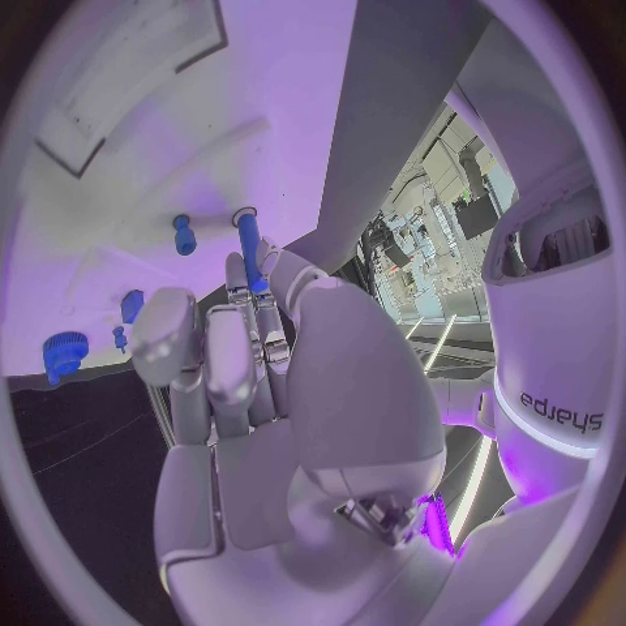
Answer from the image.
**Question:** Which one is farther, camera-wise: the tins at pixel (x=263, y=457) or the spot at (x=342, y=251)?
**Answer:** This photo doesn't show any tins.

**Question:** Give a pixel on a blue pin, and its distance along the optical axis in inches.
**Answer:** (x=249, y=249), 5.1 in

